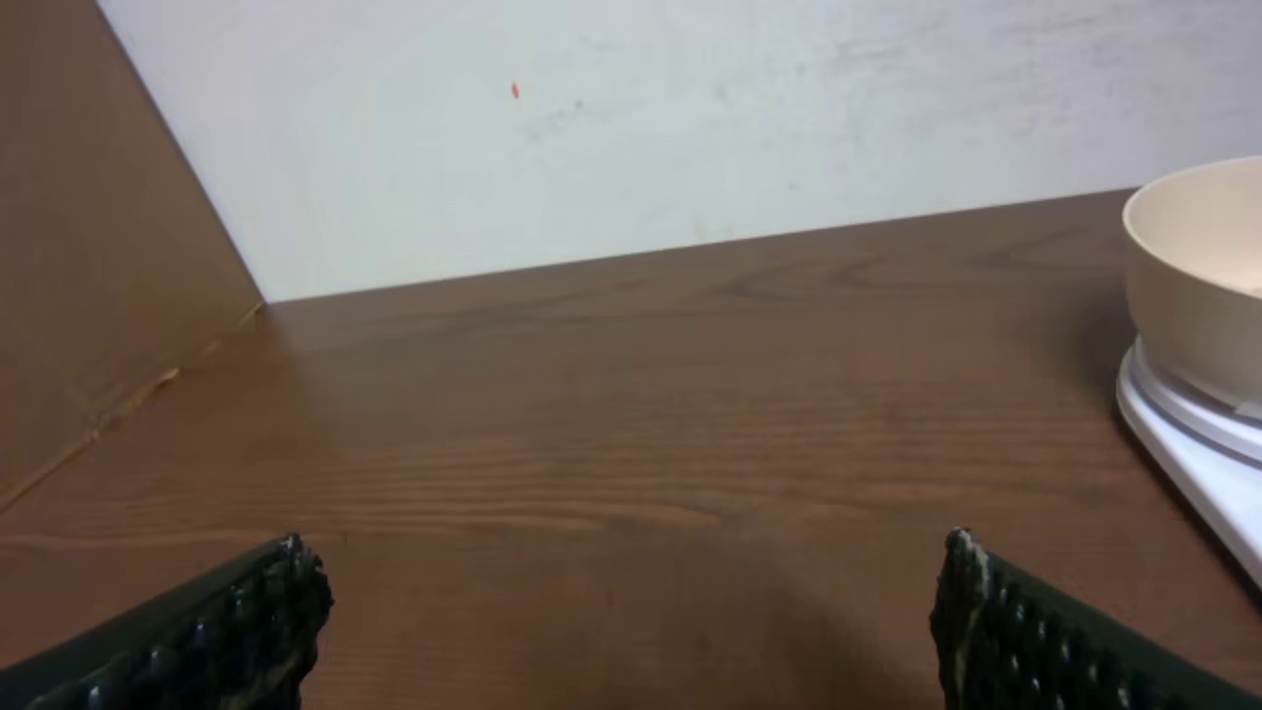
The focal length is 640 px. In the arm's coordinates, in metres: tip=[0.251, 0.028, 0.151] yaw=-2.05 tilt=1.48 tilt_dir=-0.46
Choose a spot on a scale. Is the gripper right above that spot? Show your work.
Scale: at (1203, 440)
Going straight down, the gripper lands: below the picture
Offset right in the picture ≈ 0.210 m
Offset up in the picture ≈ 0.138 m
Picture right, in the arm's axes = (cos(yaw), sin(yaw)) = (cos(-2.05), sin(-2.05)) = (-0.461, -0.887)
Picture up, in the arm's axes = (-sin(yaw), cos(yaw)) = (0.887, -0.461)
Move = offset right · picture right + offset up · picture up = 0.210 · (-0.461, -0.887) + 0.138 · (0.887, -0.461) = (0.026, -0.250) m
Goal = tip + move = (0.251, 0.028) + (0.026, -0.250) = (0.277, -0.222) m
Distance to move = √(0.026² + (-0.250)²) = 0.251 m
Lined up (within 0.02 m)? 0.251 ≥ 0.02, so no
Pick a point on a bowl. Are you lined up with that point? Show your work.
Bowl: at (1193, 215)
Going straight down, the gripper lands: below the picture
Offset right in the picture ≈ 0.269 m
Offset up in the picture ≈ 0.245 m
Picture right, in the arm's axes = (cos(yaw), sin(yaw)) = (cos(-2.05), sin(-2.05)) = (-0.461, -0.887)
Picture up, in the arm's axes = (-sin(yaw), cos(yaw)) = (0.887, -0.461)
Move = offset right · picture right + offset up · picture up = 0.269 · (-0.461, -0.887) + 0.245 · (0.887, -0.461) = (0.093, -0.352) m
Goal = tip + move = (0.251, 0.028) + (0.093, -0.352) = (0.344, -0.324) m
Distance to move = √(0.093² + (-0.352)²) = 0.364 m
Lined up (within 0.02 m)? 0.364 ≥ 0.02, so no
